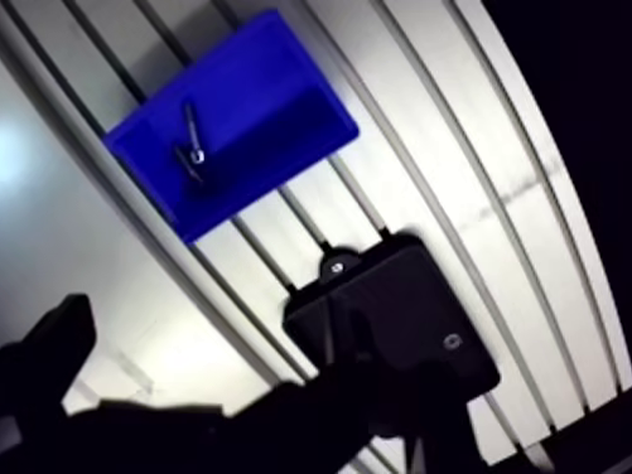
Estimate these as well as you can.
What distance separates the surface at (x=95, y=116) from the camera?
Looks like 37.9 centimeters.
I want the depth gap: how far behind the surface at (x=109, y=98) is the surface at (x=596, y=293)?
That's about 7.0 centimeters.
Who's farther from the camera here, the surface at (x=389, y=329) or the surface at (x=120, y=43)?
The surface at (x=389, y=329) is more distant.
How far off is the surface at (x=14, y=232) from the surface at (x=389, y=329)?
The distance is about 38.1 centimeters.
